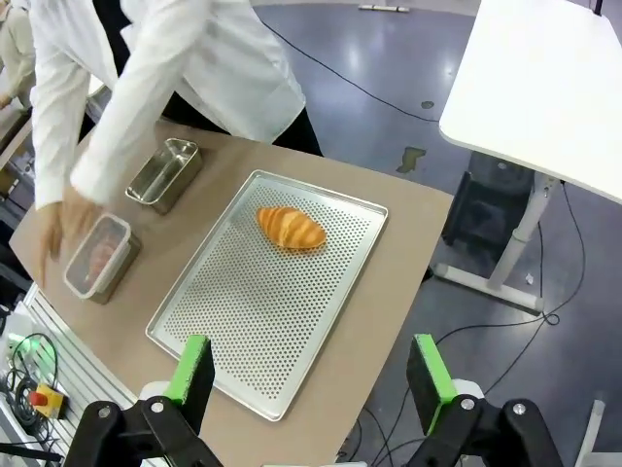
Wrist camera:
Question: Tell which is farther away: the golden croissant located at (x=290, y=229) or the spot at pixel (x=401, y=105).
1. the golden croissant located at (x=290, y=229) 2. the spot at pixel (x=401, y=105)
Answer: 2

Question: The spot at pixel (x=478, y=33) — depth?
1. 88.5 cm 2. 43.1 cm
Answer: 1

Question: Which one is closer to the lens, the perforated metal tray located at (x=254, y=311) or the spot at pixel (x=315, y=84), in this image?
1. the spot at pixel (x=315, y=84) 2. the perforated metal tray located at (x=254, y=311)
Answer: 2

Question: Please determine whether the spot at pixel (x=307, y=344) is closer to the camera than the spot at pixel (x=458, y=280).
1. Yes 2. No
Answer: 1

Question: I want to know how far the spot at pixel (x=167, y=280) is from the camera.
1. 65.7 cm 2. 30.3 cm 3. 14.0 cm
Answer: 1

